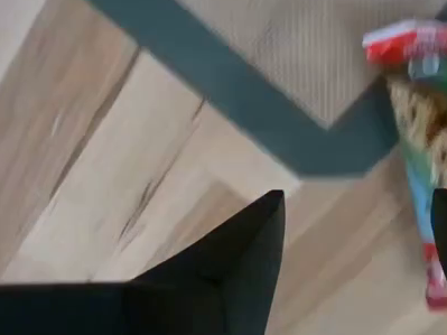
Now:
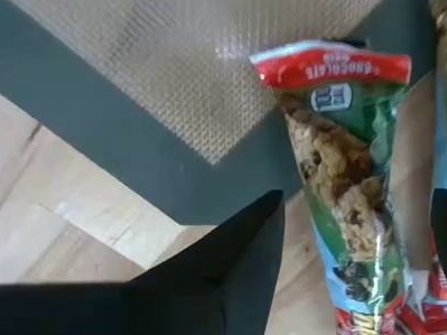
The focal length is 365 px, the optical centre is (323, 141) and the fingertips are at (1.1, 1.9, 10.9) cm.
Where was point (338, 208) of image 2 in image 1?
[431, 150]
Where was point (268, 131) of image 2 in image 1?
[370, 98]
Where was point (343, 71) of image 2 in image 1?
[431, 46]
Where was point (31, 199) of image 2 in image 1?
[193, 160]
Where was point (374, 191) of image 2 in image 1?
out of view
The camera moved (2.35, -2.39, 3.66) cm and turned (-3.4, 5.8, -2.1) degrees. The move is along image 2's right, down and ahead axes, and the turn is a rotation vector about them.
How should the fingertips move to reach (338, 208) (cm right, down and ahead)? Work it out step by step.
In image 1: (431, 150)
Lens distortion: small
Corrected for the turn = (431, 150) rotated by (3.4, -5.8, 2.1) degrees = (392, 132)
Shift in y = 132 - 208 = -76 px
Pixels from centre = 132 - 141 = -9 px
Depth = (focal length * move down - pixels from centre * move ahead) / shift = (365 * (-2.39) - (-9) * 3.66) / (-76) = (-872.35 - (-32.94)) / (-76) = -839.41 / (-76) = 11.0 cm
Right of the camera = (x - centre x) * depth / focal length = (338 - 323) * 11.0 / 365 = 0.5 cm
Down from the camera = (y - centre y) * depth / focal length = (208 - 141) * 11.0 / 365 = 2.0 cm
Offset = (right, down, depth) - fingertips = (0.5, 2.0, 11.0) - (1.1, 1.9, 10.9) = (-0.6, 0.1, 0.1) cm
Would closing now pinch that exact spot? yes
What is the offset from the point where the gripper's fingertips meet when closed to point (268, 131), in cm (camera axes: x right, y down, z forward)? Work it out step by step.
In image 1: (370, 98)
Lens distortion: small
Corrected for the turn = (370, 98) rotated by (3.4, -5.8, 2.1) degrees = (335, 77)
Shift in x = 335 - 268 = 67 px
Pixels from centre = 335 - 323 = 12 px
Depth = (focal length * move right - pixels from centre * move ahead) / shift = (365 * 2.35 - 12 * 3.66) / 67 = (857.75 - 43.92) / 67 = 813.83 / 67 = 12.1 cm
Right of the camera = (x - centre x) * depth / focal length = (268 - 323) * 12.1 / 365 = -1.8 cm
Down from the camera = (y - centre y) * depth / focal length = (131 - 141) * 12.1 / 365 = -0.3 cm
Offset = (right, down, depth) - fingertips = (-1.8, -0.3, 12.1) - (1.1, 1.9, 10.9) = (-2.9, -2.2, 1.2) cm
Would closing now pinch that exact spot? no
